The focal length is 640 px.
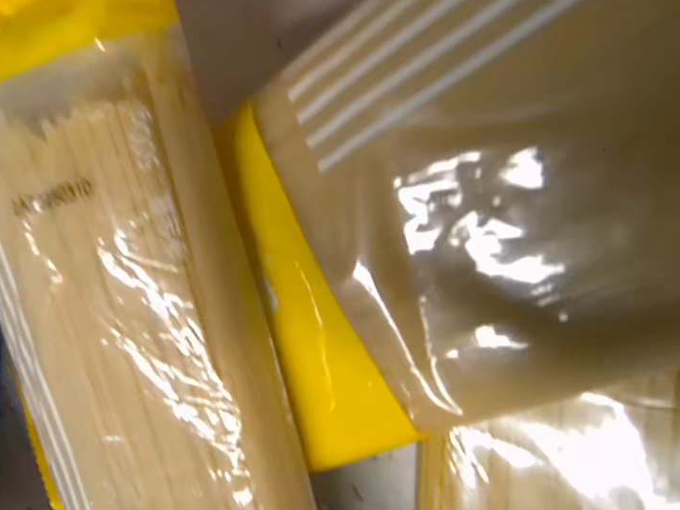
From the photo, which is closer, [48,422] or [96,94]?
[96,94]

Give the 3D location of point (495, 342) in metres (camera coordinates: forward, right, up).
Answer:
(0.128, 0.027, -0.015)

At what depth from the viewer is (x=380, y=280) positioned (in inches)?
5.24

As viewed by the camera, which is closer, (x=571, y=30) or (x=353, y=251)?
(x=571, y=30)

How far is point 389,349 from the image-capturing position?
13.7cm

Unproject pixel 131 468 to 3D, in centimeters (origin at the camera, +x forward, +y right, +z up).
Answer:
(14.5, -4.8, -4.6)

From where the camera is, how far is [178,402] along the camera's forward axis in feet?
0.454

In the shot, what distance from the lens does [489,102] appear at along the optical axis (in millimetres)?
119

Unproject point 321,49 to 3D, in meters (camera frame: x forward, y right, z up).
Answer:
(0.137, -0.004, 0.041)

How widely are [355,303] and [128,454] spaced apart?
6.1 centimetres

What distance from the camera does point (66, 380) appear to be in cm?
14.3

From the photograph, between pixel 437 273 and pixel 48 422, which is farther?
pixel 48 422

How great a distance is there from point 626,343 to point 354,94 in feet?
0.208

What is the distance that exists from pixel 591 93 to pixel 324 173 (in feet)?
0.164

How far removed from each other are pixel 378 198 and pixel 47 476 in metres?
0.107

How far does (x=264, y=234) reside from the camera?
145 millimetres

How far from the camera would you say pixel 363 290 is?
0.136m

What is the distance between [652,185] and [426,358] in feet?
0.160

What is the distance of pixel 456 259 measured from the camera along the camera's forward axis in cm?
12.5

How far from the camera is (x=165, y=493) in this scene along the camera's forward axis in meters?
0.144
